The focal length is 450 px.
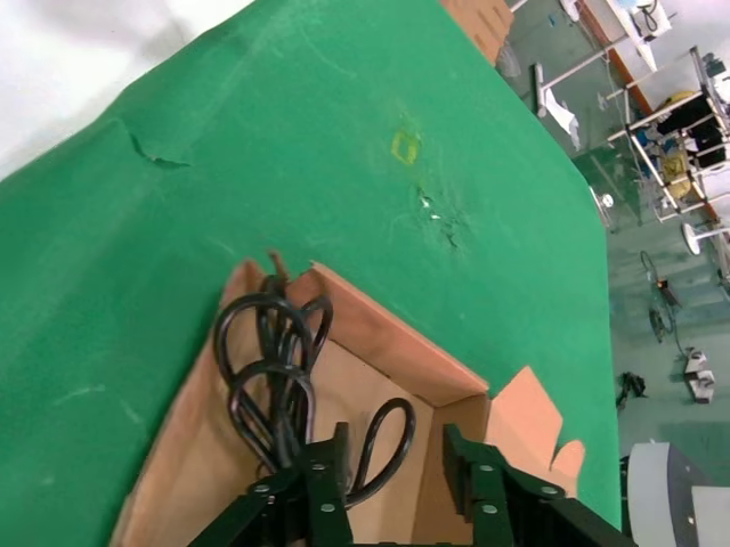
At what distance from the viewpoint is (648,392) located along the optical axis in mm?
2791

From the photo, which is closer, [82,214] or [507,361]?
[82,214]

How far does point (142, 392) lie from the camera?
0.237 metres

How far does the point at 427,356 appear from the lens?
1.057ft

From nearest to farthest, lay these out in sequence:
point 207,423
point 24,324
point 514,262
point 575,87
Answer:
point 24,324
point 207,423
point 514,262
point 575,87

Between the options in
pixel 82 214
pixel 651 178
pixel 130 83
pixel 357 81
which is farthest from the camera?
pixel 651 178

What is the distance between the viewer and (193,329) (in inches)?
10.46

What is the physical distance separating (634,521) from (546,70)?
3.131 meters

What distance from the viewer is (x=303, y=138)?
1.231 feet

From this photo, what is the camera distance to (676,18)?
383.6 centimetres

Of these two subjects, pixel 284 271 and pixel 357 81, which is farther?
pixel 357 81

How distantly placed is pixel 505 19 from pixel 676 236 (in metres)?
3.635

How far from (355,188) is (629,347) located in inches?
117.62

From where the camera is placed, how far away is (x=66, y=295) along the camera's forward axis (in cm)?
22.4

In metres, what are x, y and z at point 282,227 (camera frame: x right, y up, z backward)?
(-0.063, 0.036, -0.332)

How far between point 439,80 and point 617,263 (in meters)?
3.102

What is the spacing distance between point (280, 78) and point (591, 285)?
539 mm

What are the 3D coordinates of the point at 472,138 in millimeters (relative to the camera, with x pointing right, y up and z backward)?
(134, 175, -567)

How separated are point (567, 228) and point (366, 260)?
1.410 feet

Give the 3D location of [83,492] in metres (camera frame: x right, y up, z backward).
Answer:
(-0.133, -0.102, -0.207)

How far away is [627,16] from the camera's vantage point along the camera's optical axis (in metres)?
2.381

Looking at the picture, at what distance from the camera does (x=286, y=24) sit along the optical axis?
38.2 centimetres

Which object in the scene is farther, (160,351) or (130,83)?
(130,83)
